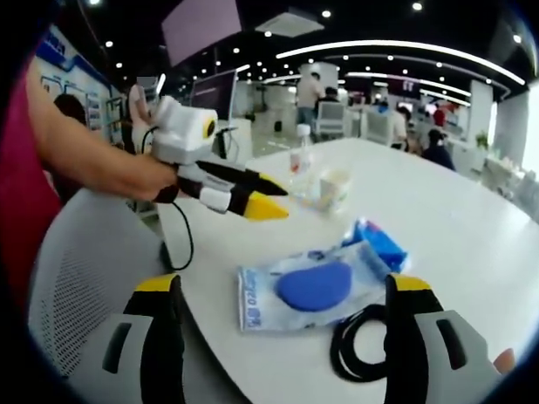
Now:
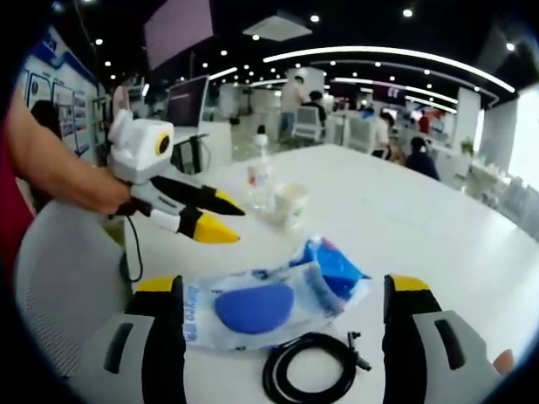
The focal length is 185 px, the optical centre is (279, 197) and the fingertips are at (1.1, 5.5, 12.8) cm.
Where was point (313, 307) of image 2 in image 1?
[371, 281]
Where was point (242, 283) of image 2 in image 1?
[300, 264]
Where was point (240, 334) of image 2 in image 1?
[305, 313]
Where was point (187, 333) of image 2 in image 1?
[251, 318]
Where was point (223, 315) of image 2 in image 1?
[286, 296]
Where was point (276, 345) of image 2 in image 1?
[343, 318]
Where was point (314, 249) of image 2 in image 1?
[362, 230]
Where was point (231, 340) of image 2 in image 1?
[298, 320]
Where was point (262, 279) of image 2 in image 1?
[318, 259]
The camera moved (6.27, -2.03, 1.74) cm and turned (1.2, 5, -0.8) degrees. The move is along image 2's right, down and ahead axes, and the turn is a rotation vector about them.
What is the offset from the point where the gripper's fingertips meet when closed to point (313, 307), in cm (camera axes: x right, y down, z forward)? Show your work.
In image 1: (371, 281)
Lens distortion: too large to triangulate
Estimated depth ≈ 20.8 cm
Right of the camera ≈ 4.4 cm
Down from the camera ≈ 14.4 cm
Offset = (right, down, depth) − fingertips = (4.4, 14.4, 20.8) − (1.1, 5.5, 12.8) = (3.3, 8.9, 8.0) cm
Is that point where the fingertips would close? no
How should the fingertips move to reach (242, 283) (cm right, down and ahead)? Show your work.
In image 1: (300, 264)
Lens distortion: too large to triangulate
Estimated depth ≈ 25.7 cm
Right of the camera ≈ -5.6 cm
Down from the camera ≈ 13.1 cm
Offset = (right, down, depth) − fingertips = (-5.6, 13.1, 25.7) − (1.1, 5.5, 12.8) = (-6.7, 7.6, 12.9) cm
Is that point where the fingertips would close? no
